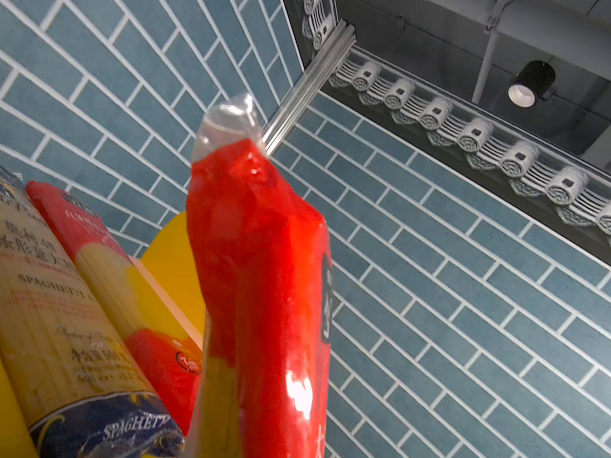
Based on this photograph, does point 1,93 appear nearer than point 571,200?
Yes

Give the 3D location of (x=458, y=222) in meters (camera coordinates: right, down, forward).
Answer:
(0.258, -0.004, 0.647)

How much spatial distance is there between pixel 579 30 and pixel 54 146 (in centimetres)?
225.5

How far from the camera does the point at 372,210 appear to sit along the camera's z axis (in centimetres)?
69.3

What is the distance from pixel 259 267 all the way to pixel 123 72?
1.638 feet

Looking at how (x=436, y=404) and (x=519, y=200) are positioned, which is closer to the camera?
(x=436, y=404)

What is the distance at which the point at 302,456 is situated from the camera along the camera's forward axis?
64 mm

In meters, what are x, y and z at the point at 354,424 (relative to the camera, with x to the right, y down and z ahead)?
(0.085, 0.322, 0.594)

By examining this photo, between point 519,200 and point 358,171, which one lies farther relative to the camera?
point 358,171

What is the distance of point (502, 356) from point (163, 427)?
57.0 cm

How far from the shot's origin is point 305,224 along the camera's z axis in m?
0.08

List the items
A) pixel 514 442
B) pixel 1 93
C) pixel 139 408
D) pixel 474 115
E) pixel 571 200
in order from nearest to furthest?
pixel 139 408 → pixel 1 93 → pixel 514 442 → pixel 571 200 → pixel 474 115

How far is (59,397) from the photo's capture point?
0.13 m

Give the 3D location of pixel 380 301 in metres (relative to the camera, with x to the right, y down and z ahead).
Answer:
(0.130, 0.126, 0.643)

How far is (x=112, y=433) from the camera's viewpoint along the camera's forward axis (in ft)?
0.45

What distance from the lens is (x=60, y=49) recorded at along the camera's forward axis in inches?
16.00

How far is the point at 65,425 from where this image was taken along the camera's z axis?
0.13 meters

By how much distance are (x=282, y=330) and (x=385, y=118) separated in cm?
71.5

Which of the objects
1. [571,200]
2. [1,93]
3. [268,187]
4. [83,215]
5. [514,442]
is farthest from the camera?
[571,200]

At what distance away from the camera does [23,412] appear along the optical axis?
0.413 ft

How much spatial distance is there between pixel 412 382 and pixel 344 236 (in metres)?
0.27

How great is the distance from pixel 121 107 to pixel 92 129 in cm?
4.9

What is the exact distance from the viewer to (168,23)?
49.3 centimetres
